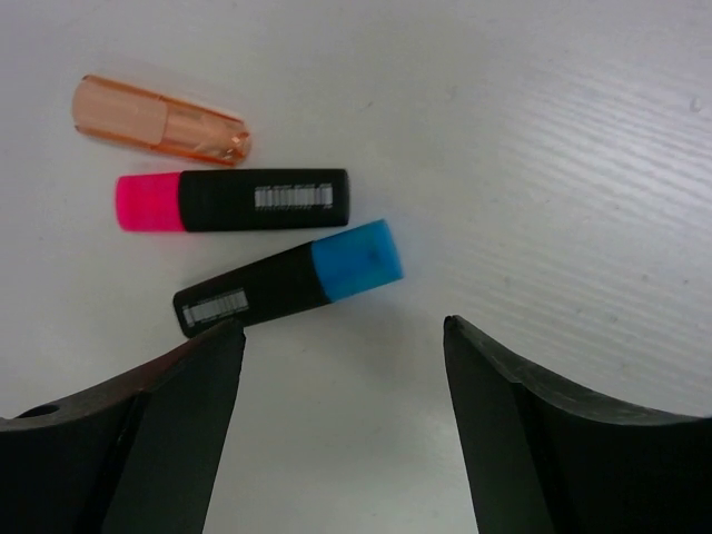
Trimming a strip off just one side edge, which side, right or left, would you crop to cut out the blue highlighter near (292, 276) but keep the translucent orange cap near (161, 119)? Answer in JSON. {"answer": "right"}
Which of the pink highlighter near (234, 200) or the translucent orange cap near (161, 119) leaves more empty space between itself and the bottom of the image? Answer in JSON. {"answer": "the translucent orange cap"}
Which sideways direction, right or left, would bring the gripper nearer to the translucent orange cap near (161, 119) as the camera sees it? Answer in JSON. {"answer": "left"}
Sweeping a ruler's edge bottom-to-top across the picture, which object does it meet first, the translucent orange cap near (161, 119) or the pink highlighter near (234, 200)? Answer in JSON. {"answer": "the pink highlighter"}
